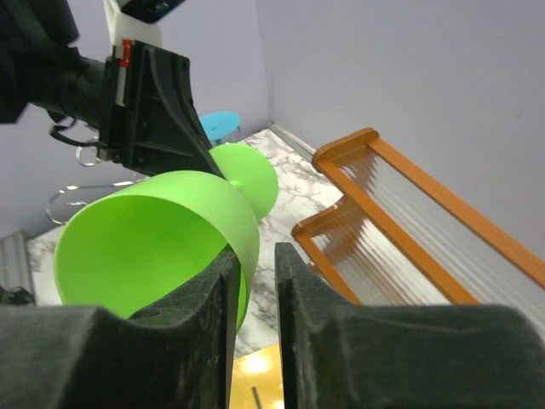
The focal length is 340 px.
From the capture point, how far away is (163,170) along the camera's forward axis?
288 millimetres

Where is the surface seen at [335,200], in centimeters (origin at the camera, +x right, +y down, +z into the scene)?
(14.6, -1.3, 80.4)

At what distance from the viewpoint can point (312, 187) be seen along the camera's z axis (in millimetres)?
841

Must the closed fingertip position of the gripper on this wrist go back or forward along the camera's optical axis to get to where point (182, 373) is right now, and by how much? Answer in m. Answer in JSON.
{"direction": "back", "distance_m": 0.093}

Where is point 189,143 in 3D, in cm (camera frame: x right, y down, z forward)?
(-7.0, -5.1, 27.6)

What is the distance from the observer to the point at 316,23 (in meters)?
0.688

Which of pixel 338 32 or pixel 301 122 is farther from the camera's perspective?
pixel 301 122

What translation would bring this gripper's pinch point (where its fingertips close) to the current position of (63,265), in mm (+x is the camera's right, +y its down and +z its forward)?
(-89, 9, 2)

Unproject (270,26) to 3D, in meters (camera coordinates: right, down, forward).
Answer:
(-0.009, -0.446, 0.829)

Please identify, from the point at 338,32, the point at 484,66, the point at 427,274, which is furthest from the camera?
the point at 338,32

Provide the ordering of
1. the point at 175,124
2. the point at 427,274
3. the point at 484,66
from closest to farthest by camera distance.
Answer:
the point at 175,124 → the point at 427,274 → the point at 484,66

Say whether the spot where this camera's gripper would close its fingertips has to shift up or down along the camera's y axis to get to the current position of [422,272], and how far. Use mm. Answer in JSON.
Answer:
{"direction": "down", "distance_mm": 49}

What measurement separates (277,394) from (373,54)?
1.970 feet

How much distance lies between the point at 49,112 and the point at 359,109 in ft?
1.872

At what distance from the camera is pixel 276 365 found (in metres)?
0.550

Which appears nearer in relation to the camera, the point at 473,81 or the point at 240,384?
the point at 473,81

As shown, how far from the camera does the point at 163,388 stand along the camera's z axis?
4.9cm

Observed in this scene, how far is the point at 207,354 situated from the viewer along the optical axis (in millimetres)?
63

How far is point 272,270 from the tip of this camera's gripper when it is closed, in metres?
0.553

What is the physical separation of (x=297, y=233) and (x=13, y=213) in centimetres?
70.8

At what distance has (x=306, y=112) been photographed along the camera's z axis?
88.8 centimetres

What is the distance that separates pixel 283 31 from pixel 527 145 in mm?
576

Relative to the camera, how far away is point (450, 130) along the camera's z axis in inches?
21.46

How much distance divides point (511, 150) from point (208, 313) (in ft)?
1.792

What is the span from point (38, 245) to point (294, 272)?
2.949 ft

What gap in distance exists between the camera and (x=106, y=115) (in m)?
0.264
